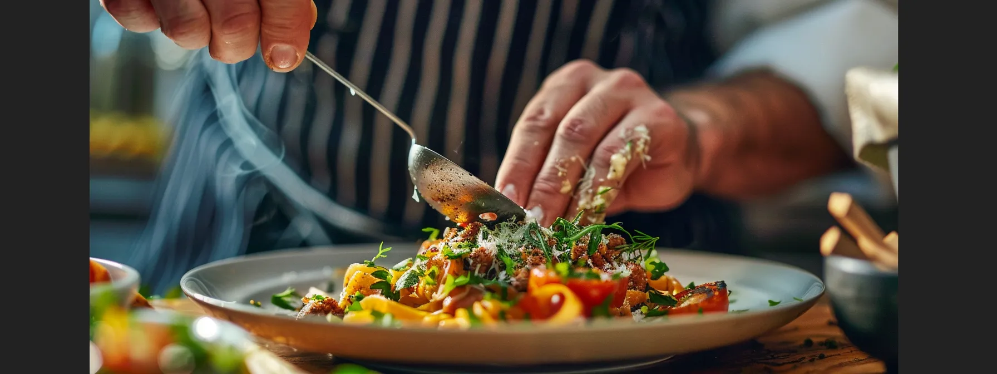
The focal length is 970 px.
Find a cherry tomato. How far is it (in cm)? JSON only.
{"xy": [702, 299], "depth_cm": 48.7}
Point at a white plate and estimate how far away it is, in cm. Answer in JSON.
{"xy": [499, 343], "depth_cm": 39.2}
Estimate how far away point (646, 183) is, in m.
0.73
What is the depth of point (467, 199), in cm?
53.0
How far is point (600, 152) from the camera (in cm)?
62.2
